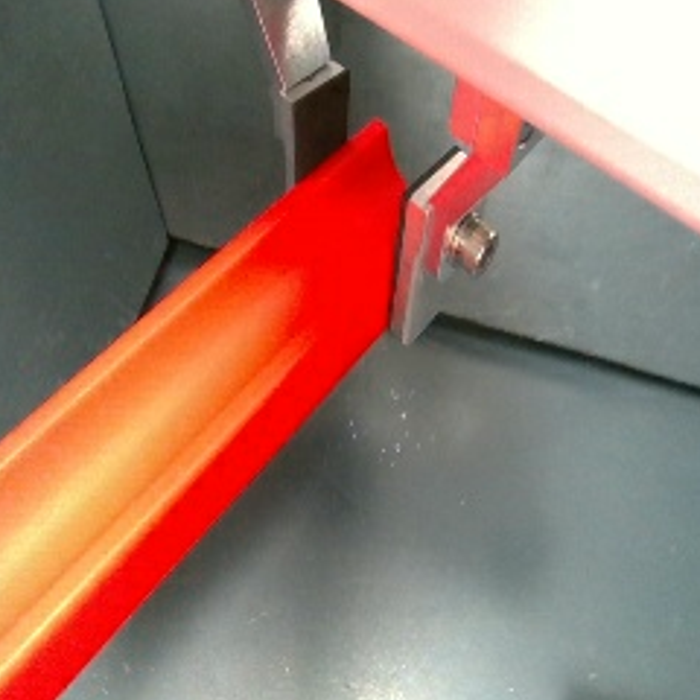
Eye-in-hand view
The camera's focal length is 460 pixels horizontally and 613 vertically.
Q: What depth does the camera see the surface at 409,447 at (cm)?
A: approximately 20.8 cm
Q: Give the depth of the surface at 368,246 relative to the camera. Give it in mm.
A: approximately 160 mm
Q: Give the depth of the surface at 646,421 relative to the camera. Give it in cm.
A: approximately 22.6 cm
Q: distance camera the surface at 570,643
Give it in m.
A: approximately 0.181 m
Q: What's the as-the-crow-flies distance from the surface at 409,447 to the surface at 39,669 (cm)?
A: approximately 14.6 cm
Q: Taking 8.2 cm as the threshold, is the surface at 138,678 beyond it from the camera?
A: yes
